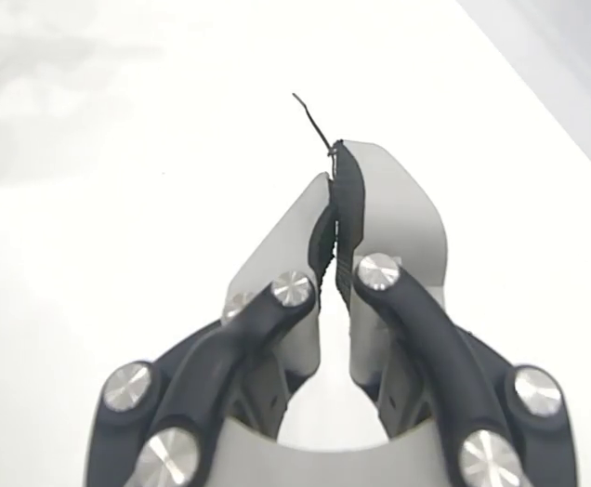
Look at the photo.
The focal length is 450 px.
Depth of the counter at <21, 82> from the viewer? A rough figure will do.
36 centimeters.
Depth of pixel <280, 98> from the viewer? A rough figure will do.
38 centimeters.
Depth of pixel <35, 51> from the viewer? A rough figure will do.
37 centimeters.
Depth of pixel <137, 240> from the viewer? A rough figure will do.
33 centimeters.
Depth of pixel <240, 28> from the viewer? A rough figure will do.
40 centimeters.
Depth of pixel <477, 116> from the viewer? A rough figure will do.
40 centimeters.
